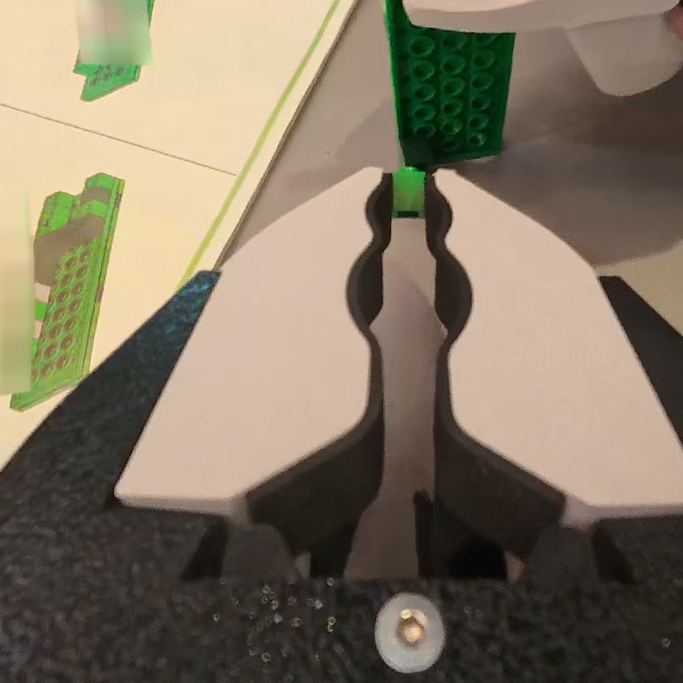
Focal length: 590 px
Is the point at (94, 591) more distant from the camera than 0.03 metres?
yes
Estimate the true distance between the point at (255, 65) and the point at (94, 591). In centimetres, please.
I get 17.5 centimetres.
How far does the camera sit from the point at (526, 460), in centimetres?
I'd say 7.0 centimetres.
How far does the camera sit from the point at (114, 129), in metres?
Depth: 0.193 metres.
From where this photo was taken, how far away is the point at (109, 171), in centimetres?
18.9 centimetres from the camera.
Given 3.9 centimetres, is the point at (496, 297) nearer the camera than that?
no
